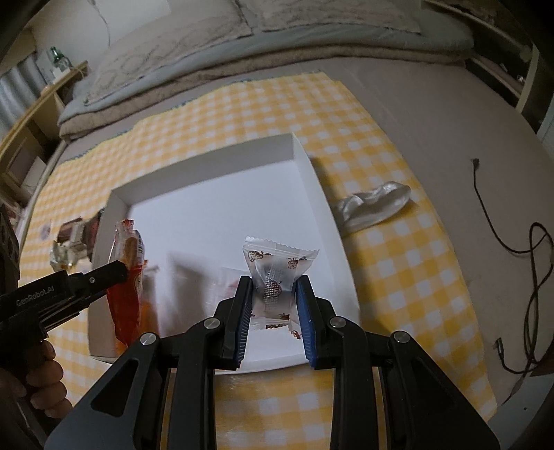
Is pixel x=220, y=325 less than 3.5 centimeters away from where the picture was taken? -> no
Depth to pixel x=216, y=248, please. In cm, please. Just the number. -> 25.1
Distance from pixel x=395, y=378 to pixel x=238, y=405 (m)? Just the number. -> 0.189
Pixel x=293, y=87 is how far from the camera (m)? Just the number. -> 0.400
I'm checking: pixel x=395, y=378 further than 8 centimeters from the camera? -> no
